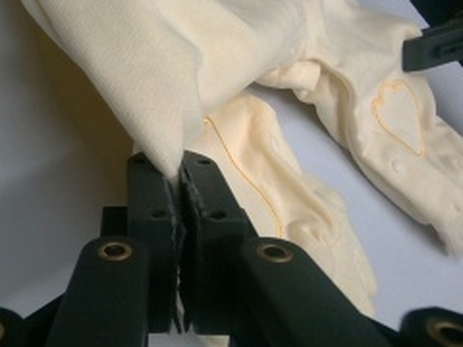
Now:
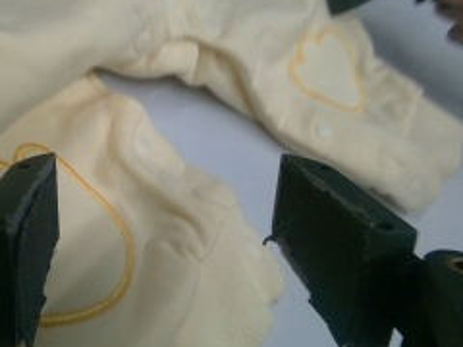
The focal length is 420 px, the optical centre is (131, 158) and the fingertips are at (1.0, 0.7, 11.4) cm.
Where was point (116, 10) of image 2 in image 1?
[292, 24]
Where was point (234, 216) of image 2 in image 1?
[346, 221]
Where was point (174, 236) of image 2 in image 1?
[311, 224]
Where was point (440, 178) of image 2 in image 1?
out of view
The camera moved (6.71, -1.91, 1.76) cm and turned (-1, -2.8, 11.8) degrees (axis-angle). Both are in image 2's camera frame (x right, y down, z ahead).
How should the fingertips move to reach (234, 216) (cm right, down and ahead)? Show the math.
In image 1: (346, 221)
Lens distortion: small
With the camera's turn undone = (346, 221) rotated by (1, 2.8, -11.8) degrees = (380, 167)
Shift in x = 380 - 234 = 146 px
Pixels from centre = 380 - 131 = 249 px
Depth = (focal length * move right - pixels from centre * move ahead) / shift = (420 * 6.71 - 249 * 1.76) / 146 = (2818.2 - 438.24) / 146 = 2379.96 / 146 = 16.3 cm
Right of the camera = (x - centre x) * depth / focal length = (234 - 131) * 16.3 / 420 = 4.0 cm
Down from the camera = (y - centre y) * depth / focal length = (216 - 158) * 16.3 / 420 = 2.3 cm
Offset = (right, down, depth) - fingertips = (4.0, 2.3, 16.3) - (1.0, 0.7, 11.4) = (3.0, 1.6, 4.9) cm
Would the fingertips close on that exact spot? no
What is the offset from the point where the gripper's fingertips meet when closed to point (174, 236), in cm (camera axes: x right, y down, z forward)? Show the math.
In image 1: (311, 224)
Lens distortion: small
With the camera's turn undone = (311, 224) rotated by (1, 2.8, -11.8) degrees = (345, 177)
Shift in x = 345 - 174 = 171 px
Pixels from centre = 345 - 131 = 214 px
Depth = (focal length * move right - pixels from centre * move ahead) / shift = (420 * 6.71 - 214 * 1.76) / 171 = (2818.2 - 376.64) / 171 = 2441.56 / 171 = 14.3 cm
Right of the camera = (x - centre x) * depth / focal length = (174 - 131) * 14.3 / 420 = 1.5 cm
Down from the camera = (y - centre y) * depth / focal length = (236 - 158) * 14.3 / 420 = 2.7 cm
Offset = (right, down, depth) - fingertips = (1.5, 2.7, 14.3) - (1.0, 0.7, 11.4) = (0.5, 2.0, 2.9) cm
Would the fingertips close on that exact spot? no
